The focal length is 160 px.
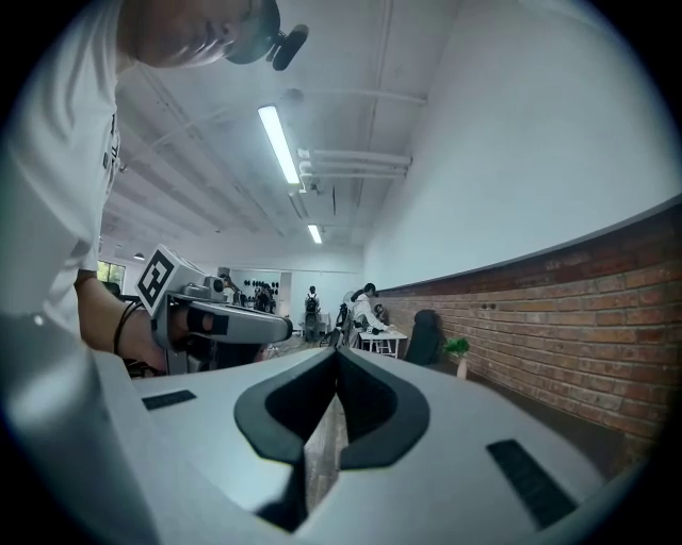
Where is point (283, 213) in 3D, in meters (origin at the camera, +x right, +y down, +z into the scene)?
(-1.618, -1.489, 4.203)

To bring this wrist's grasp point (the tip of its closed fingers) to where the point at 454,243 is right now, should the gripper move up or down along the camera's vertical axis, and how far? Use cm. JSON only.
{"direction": "up", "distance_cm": 21.9}

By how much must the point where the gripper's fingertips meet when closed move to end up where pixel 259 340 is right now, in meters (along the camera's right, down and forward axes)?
(-0.075, 0.020, 0.033)

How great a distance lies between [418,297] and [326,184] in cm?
219.8

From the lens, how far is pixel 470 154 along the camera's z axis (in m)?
0.724

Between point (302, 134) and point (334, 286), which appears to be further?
point (334, 286)

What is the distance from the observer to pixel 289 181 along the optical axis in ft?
7.246

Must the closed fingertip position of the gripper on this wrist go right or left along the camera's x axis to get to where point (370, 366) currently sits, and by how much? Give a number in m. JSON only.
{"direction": "right", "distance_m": 0.023}

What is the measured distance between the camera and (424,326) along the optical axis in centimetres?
140.8

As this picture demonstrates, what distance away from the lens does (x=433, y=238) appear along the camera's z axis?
1.287m

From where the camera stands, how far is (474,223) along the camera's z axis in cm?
78.5

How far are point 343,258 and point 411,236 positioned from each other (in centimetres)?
380.6

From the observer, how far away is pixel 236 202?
3.543 metres

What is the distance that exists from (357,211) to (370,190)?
823 millimetres

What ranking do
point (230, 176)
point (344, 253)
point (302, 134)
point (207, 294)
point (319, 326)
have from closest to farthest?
point (207, 294)
point (302, 134)
point (230, 176)
point (319, 326)
point (344, 253)

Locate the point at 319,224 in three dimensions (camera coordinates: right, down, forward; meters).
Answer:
(-0.554, -1.037, 3.792)

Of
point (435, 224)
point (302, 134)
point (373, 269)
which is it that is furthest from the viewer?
point (373, 269)

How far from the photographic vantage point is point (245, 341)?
0.134 m

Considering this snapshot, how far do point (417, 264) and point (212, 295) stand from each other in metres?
1.729

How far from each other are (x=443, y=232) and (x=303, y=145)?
2148 millimetres

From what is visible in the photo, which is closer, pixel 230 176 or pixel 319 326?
pixel 230 176

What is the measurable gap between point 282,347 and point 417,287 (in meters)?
3.384

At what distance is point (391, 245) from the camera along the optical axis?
99.04 inches

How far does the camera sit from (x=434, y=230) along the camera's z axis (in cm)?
126.5

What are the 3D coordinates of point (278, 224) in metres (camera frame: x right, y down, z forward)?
(-1.997, -1.346, 4.768)

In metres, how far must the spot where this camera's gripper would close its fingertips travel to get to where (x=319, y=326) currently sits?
5.186

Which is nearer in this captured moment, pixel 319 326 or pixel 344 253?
pixel 319 326
